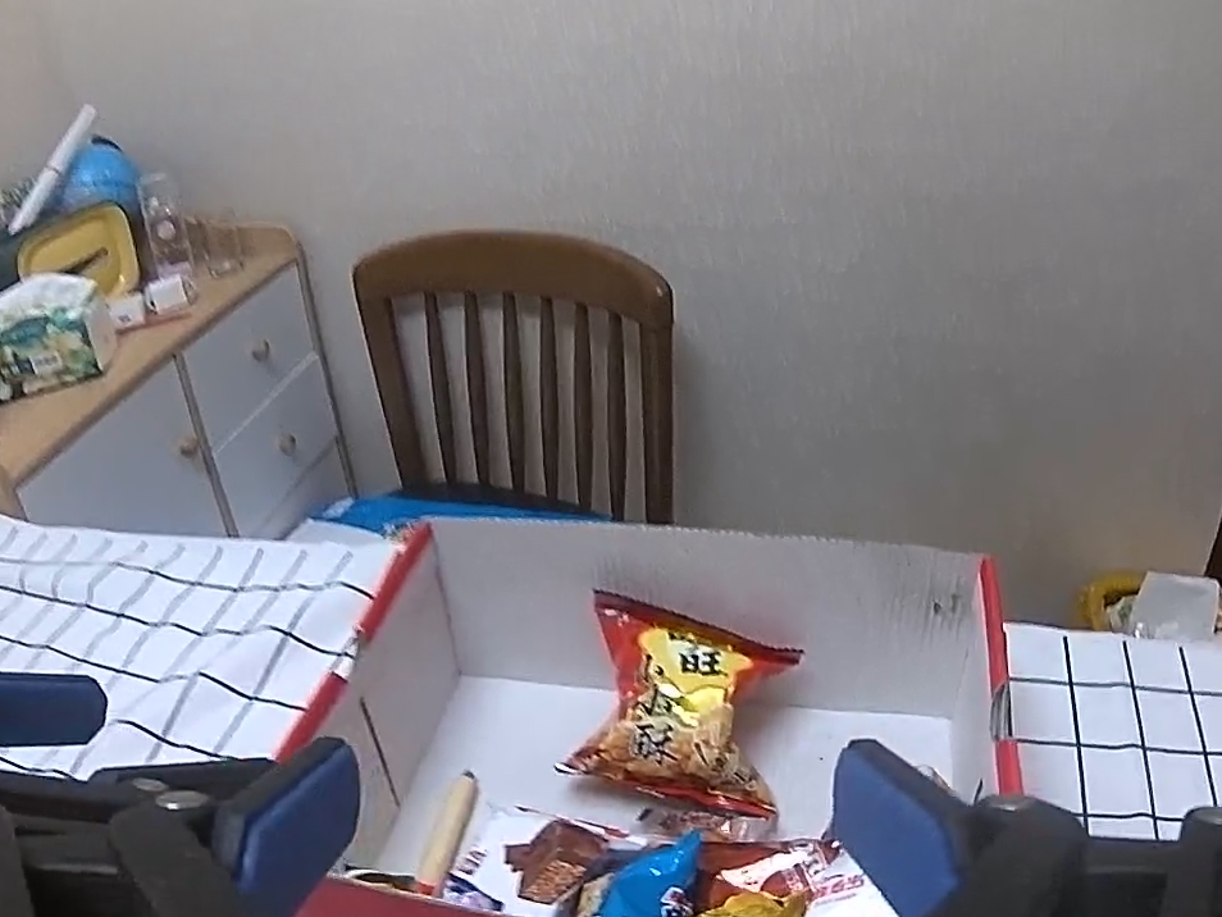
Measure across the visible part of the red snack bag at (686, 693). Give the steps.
True size ≈ 8.3 cm
Endpoints: (662, 794), (704, 625)
Size in the image = √((704 - 662)² + (794 - 625)²) = 174 px
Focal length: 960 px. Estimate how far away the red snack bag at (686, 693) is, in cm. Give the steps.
Distance = focal length × true size / size in the image = 960 × 8.3 / 174 = 45.8 cm
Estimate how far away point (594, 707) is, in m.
0.499
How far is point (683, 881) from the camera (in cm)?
35.6
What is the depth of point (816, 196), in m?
1.035
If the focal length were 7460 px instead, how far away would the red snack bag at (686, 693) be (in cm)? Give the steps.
Distance = focal length × true size / size in the image = 7460 × 8.3 / 174 = 355.9 cm
